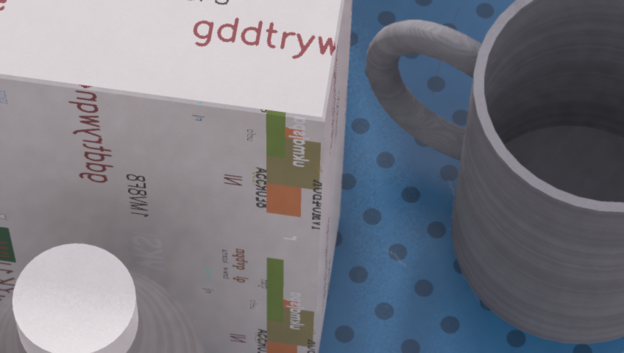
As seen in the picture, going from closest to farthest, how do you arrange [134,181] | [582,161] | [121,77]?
1. [121,77]
2. [134,181]
3. [582,161]

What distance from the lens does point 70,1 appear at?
59.3 centimetres

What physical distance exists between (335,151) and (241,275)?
4.4cm

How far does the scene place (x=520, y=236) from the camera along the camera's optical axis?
2.250 ft

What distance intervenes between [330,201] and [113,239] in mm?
62

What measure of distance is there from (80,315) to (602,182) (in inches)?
9.32

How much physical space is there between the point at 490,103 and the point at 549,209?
67 millimetres

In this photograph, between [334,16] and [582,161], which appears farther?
[582,161]

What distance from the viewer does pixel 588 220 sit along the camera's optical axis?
660mm

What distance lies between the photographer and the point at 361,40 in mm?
784

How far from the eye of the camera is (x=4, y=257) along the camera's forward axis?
67.7cm

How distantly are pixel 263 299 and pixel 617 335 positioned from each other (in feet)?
0.405

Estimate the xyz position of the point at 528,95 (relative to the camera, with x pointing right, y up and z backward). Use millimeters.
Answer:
(68, 25, -740)

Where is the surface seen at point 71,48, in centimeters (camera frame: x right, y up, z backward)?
(-6.0, 3.2, -58.6)

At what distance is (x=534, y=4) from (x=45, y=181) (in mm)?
156

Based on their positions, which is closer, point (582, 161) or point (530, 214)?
point (530, 214)

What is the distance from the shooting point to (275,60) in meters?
0.586

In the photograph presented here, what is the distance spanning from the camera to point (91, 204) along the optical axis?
638 mm

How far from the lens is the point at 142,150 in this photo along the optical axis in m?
0.606

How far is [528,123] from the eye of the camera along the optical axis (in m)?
0.759

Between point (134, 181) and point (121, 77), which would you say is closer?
point (121, 77)

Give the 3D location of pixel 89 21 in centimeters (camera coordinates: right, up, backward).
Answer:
(-5.5, 3.9, -59.0)

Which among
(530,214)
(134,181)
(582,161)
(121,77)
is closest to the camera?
(121,77)
